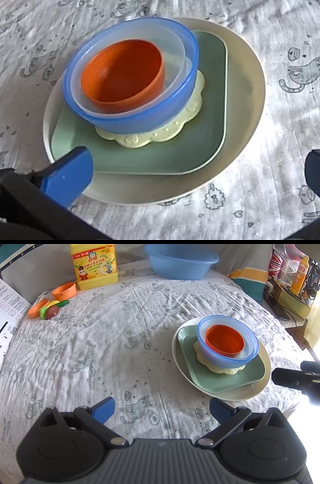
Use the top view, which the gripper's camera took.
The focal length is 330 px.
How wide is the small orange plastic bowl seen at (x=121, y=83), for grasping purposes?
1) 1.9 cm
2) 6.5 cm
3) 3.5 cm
2
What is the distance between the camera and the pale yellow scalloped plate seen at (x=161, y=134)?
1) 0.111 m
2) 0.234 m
2
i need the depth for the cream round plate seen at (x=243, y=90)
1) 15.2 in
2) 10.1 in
2
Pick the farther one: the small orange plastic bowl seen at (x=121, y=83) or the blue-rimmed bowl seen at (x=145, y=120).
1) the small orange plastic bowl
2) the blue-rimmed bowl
1
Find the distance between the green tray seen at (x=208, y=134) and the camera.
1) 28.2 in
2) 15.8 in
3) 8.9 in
3
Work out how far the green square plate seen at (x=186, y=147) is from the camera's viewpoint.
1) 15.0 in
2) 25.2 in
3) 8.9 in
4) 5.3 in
3
